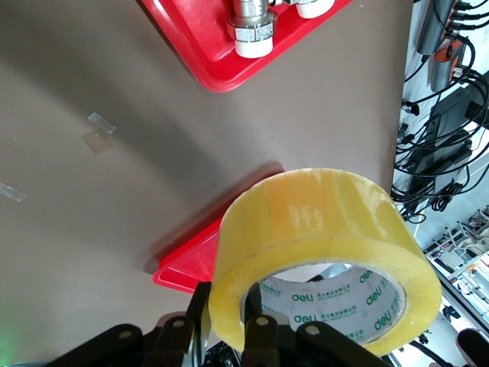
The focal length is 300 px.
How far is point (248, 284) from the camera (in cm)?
12.8
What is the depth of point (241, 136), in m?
0.443
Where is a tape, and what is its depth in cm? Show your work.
Pixel: (302, 217)
Endpoints: (217, 257), (428, 265)
Apparent span = √((428 - 217)² + (265 - 257)²) = 211 px
Actual span ≈ 9.0 cm
Distance = focal length × actual span / apparent span = 300 × 9.0 / 211 = 12.8 cm
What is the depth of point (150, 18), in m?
0.277
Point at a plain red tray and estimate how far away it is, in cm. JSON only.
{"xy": [192, 24], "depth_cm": 29.5}
